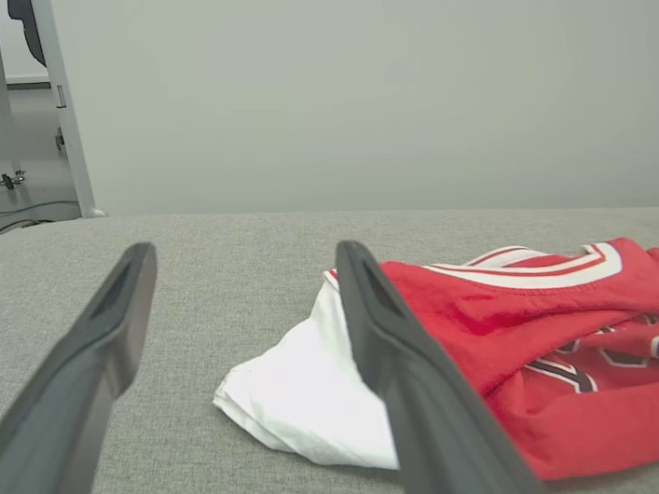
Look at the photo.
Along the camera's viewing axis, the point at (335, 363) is 10.9in out.
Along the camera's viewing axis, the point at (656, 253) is 16.2in out.
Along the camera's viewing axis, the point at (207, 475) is 8.8in out.
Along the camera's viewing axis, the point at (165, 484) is 8.6in out.
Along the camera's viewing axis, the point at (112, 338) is 2.8in out.
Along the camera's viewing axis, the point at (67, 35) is 22.2in out.
